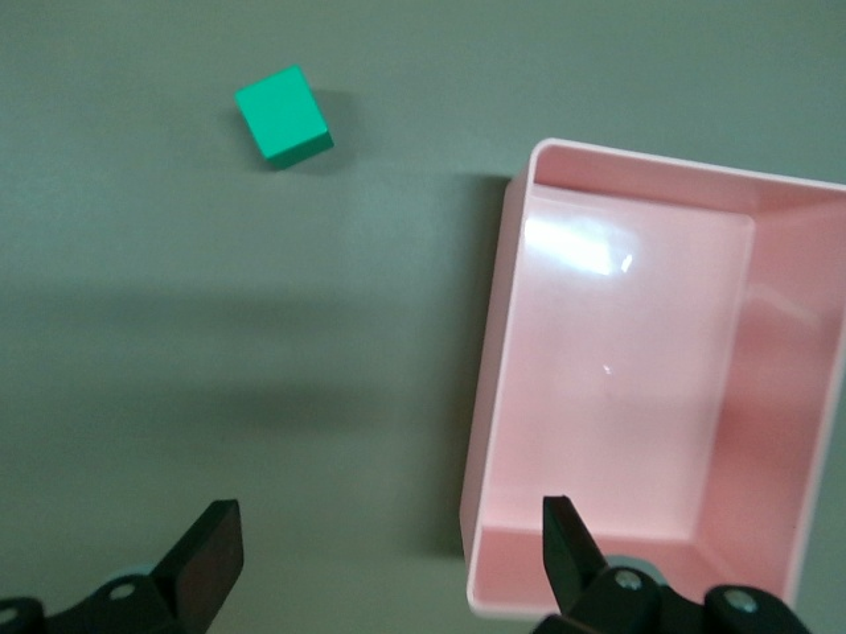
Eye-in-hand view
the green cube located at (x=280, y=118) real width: 5.0 centimeters.
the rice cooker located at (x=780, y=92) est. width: Not in this picture.
